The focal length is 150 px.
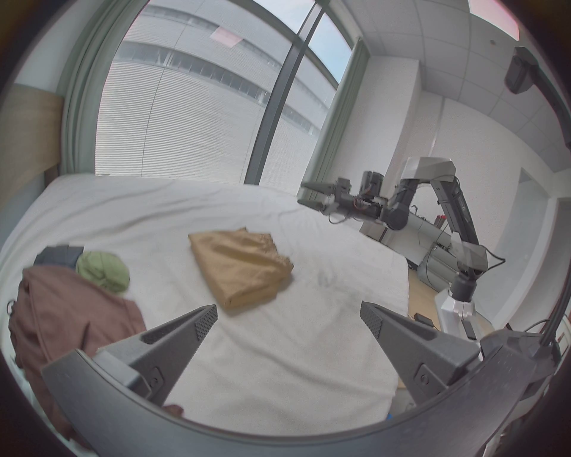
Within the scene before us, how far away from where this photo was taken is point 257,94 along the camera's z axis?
113.7 centimetres

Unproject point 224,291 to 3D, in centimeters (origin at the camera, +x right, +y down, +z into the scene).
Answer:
(-12.2, 12.4, 28.0)

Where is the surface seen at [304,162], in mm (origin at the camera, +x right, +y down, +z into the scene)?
(249, -867, 1897)

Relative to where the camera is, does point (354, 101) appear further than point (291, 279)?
Yes

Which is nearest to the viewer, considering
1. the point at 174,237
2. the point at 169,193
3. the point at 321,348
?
the point at 321,348

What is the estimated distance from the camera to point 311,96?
4.777 feet

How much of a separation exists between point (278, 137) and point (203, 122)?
768mm

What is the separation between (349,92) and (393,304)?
8.089 feet

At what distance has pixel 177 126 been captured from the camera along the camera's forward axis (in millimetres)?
855

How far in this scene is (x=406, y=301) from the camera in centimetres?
49.2

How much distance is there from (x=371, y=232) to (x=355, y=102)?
2117 millimetres

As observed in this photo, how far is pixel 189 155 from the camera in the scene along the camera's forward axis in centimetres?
103.4

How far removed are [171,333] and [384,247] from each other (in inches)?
50.13

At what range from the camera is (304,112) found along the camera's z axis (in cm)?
151.1

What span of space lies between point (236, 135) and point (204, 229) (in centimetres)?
114.2

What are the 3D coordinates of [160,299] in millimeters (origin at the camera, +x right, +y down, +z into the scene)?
(-247, 139, 233)

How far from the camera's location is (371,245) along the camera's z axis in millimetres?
958

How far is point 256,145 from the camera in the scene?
4.676 ft

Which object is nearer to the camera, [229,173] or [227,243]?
[227,243]

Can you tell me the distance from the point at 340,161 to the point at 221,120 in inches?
64.26

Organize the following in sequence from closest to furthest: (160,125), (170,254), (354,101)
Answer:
(170,254)
(160,125)
(354,101)

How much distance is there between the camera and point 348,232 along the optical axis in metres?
1.063

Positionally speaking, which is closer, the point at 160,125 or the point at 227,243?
the point at 227,243
